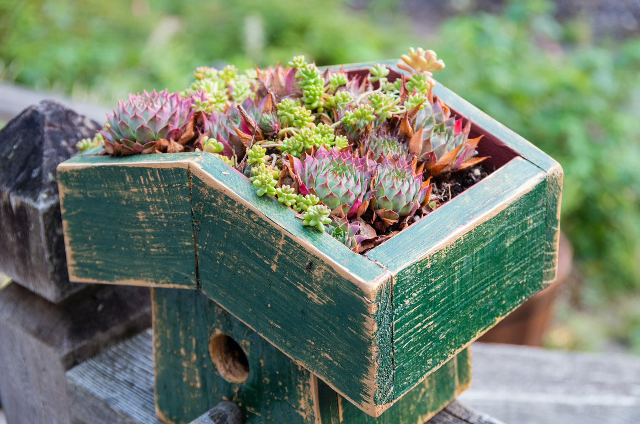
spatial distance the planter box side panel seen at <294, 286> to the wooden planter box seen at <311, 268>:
20 millimetres
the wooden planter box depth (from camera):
503 millimetres
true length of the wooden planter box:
328 millimetres
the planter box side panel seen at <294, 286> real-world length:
180 millimetres
